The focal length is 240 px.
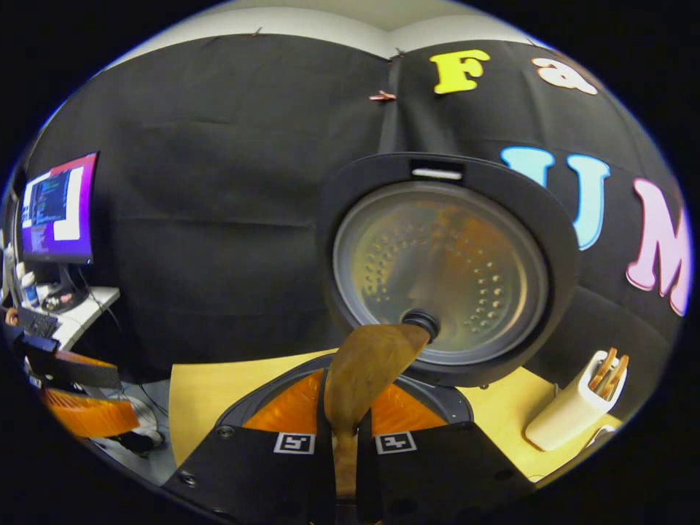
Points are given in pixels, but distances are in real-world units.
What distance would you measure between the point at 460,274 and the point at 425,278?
0.034 meters

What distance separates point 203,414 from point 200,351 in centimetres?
58.0

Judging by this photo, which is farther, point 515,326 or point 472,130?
point 472,130

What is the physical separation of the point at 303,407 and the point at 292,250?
734 mm

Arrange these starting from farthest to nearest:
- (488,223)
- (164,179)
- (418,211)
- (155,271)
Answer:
(155,271)
(164,179)
(418,211)
(488,223)

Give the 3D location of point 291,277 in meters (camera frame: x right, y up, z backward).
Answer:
(-0.209, -0.060, -0.812)

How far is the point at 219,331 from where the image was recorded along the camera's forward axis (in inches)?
28.61

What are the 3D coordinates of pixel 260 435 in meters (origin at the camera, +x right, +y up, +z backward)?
(-0.034, -0.077, -0.062)

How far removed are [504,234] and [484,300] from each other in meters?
0.071

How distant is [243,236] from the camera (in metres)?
0.700

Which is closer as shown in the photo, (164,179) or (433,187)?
(433,187)

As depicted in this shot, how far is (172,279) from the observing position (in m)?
0.611

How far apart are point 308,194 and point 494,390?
84.5 centimetres

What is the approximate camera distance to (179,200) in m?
0.564

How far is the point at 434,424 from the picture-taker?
7.5 cm

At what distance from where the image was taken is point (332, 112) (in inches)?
28.03

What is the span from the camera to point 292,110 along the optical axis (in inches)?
25.27

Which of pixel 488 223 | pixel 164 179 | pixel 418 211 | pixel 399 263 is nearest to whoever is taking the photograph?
pixel 488 223

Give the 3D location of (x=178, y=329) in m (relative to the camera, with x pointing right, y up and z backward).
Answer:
(-0.629, -0.275, -0.651)

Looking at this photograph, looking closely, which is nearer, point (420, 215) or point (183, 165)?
point (420, 215)

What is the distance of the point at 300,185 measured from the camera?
746 mm

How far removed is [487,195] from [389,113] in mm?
977

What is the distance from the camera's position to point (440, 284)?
0.650ft
